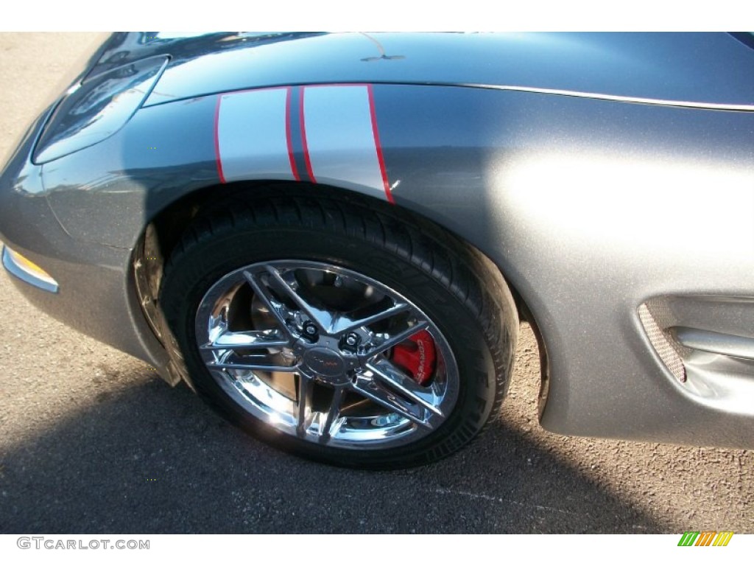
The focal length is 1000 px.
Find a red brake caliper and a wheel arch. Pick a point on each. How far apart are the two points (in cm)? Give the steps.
Red brake caliper: at (417, 356), depth ≈ 184.3 cm
Wheel arch: at (258, 189), depth ≈ 168.7 cm
Difference in the image plane ≈ 40.4 cm
Depth difference = 184.3 − 168.7 = 15.6 cm
Total distance = √(difference in the image plane² + depth difference²) = √(40.4² + 15.6²) = 43.3 cm
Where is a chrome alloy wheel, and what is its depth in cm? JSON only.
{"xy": [326, 355], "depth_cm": 179.9}
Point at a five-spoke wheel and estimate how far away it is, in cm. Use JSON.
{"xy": [339, 329], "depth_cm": 176.6}
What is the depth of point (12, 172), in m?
1.82
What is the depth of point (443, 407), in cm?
180.1
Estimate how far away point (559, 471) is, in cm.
195.0
